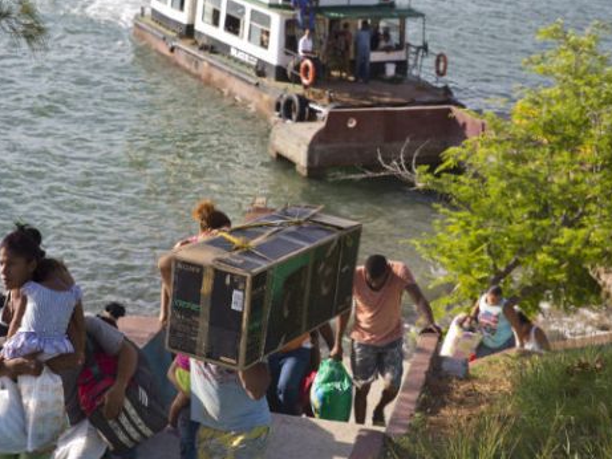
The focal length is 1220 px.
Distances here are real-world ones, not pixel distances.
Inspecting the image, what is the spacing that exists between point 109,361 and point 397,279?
2825 millimetres

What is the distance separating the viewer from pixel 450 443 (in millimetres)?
5750

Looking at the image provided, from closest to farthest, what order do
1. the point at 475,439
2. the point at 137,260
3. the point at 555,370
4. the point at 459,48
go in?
the point at 475,439 → the point at 555,370 → the point at 137,260 → the point at 459,48

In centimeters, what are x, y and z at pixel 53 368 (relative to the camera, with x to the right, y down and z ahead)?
(-107, 59, 515)

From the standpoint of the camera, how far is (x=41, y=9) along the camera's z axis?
34660 millimetres

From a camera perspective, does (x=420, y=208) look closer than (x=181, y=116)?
Yes

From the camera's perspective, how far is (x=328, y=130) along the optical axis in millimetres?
22955

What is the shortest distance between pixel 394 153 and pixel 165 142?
5034mm

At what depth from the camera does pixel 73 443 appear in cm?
559

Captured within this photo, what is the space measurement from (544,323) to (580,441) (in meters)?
10.4

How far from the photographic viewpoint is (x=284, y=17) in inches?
1023

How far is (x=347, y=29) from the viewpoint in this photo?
26.7 meters

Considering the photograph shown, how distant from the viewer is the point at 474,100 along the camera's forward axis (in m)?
28.8

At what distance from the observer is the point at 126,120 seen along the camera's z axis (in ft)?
87.9

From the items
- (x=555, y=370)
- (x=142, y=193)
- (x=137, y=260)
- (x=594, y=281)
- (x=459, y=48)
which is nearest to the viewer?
(x=555, y=370)

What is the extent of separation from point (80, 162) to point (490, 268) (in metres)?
12.8

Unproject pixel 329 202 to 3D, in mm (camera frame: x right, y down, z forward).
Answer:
(435, -497, 22339)

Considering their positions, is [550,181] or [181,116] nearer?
[550,181]

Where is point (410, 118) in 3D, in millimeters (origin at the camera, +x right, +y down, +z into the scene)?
(1975, -2091, 23104)

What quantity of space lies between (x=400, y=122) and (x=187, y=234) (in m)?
5.23

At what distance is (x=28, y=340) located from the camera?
507 cm

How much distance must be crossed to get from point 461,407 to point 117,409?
8.68ft
